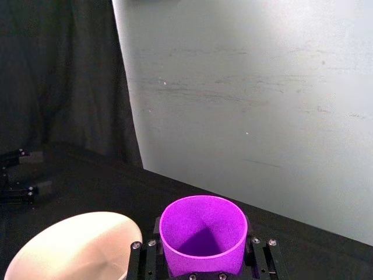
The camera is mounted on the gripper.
**Which one's further back, the bowl near (76, 248) or the cup near (203, 234)?**
the bowl

**how far apart point (280, 147) and point (204, 177)
No need to be exact.**
31 centimeters

**How much distance separates the camera from point (54, 32)? No need to be exact.**
76 centimeters

**From this vantage point, how far off is point (123, 82)? No need to be exact.**
84 centimeters

**closer to camera: point (204, 177) or point (252, 114)?**
point (252, 114)

**Along the viewing direction, how far away is point (280, 147)? No need to be exact.**
67 centimeters

